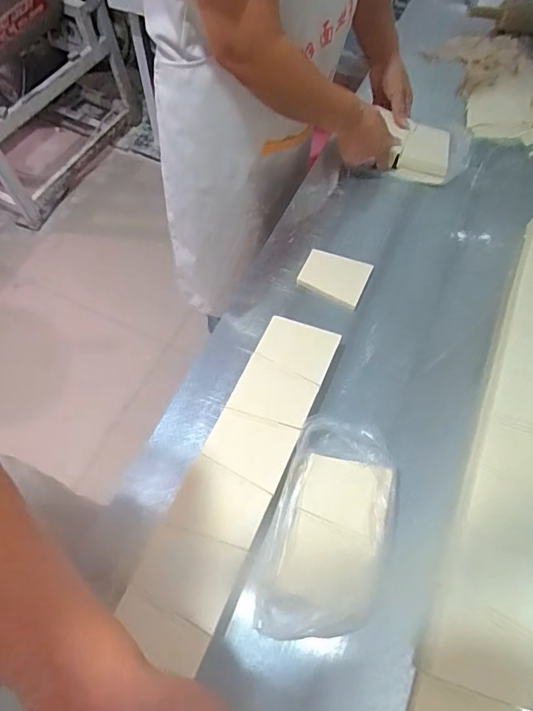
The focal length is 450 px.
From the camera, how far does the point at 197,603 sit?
463 mm

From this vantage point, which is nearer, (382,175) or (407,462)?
(407,462)

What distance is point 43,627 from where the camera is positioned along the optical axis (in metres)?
0.276

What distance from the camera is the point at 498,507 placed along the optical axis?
547 millimetres

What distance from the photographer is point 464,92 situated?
1.006 metres

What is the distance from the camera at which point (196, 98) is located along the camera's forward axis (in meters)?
0.708

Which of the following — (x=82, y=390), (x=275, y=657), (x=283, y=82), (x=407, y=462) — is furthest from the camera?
(x=82, y=390)

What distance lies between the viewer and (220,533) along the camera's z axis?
503 millimetres

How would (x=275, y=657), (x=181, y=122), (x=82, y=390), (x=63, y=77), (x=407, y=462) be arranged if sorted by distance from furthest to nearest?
(x=63, y=77), (x=82, y=390), (x=181, y=122), (x=407, y=462), (x=275, y=657)

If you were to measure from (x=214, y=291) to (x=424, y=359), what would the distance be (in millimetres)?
626

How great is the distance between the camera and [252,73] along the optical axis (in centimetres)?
63.4

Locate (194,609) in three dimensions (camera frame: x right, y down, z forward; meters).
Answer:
(-0.074, 0.260, 0.460)

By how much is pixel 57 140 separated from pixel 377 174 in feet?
6.125

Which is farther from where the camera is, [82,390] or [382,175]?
[82,390]

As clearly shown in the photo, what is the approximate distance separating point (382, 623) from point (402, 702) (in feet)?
0.235

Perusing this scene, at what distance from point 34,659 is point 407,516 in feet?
1.392

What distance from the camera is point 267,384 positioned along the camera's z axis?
0.595m

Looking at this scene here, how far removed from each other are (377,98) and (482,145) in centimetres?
23.1

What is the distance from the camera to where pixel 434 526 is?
546 millimetres

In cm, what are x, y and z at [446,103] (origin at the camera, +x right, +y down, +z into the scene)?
(41.0, -57.3, 102.4)

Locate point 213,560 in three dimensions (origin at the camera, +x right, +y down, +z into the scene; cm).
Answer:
(-5.8, 22.2, 48.8)

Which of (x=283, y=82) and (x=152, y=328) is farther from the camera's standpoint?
(x=152, y=328)

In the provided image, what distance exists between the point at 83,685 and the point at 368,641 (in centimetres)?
32.5
